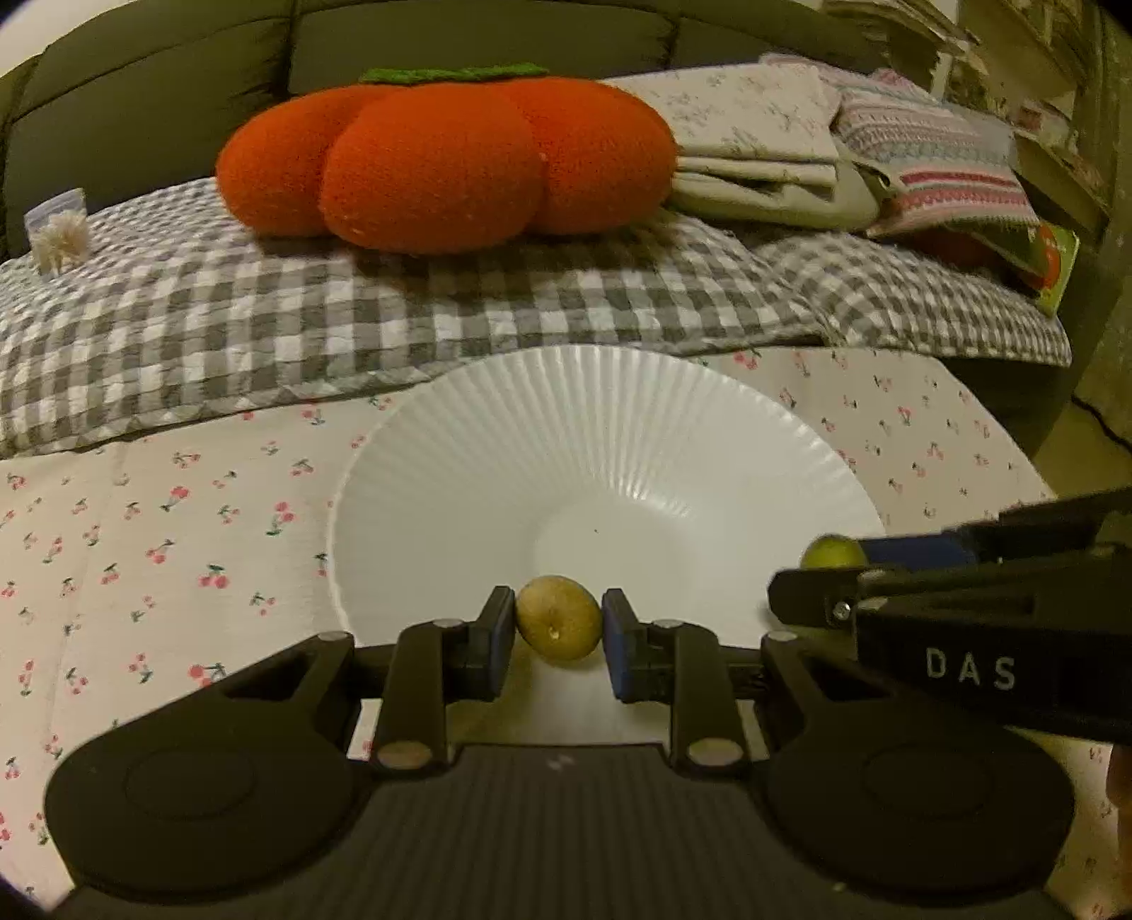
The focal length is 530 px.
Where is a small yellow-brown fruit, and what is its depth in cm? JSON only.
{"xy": [559, 618], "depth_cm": 14.4}
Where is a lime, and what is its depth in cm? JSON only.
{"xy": [832, 553], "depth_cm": 15.9}
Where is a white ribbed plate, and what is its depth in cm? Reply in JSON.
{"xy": [609, 425], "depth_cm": 25.5}
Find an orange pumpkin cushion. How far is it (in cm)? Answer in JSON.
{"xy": [439, 156], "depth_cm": 24.3}
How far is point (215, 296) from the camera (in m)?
0.264
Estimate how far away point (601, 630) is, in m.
0.146
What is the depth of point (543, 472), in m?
0.239
